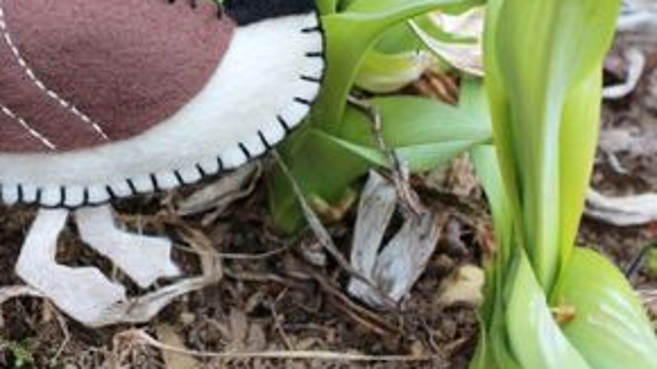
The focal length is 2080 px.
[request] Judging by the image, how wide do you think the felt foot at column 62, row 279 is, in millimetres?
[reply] 10 millimetres
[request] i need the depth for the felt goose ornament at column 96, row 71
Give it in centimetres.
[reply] 36.0 centimetres
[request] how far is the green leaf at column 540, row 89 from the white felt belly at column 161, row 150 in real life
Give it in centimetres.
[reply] 7.0 centimetres
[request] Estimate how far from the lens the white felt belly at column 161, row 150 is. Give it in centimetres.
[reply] 36.4 centimetres
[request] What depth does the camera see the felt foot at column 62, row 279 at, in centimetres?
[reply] 37.9 centimetres
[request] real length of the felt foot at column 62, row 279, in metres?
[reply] 0.022 metres
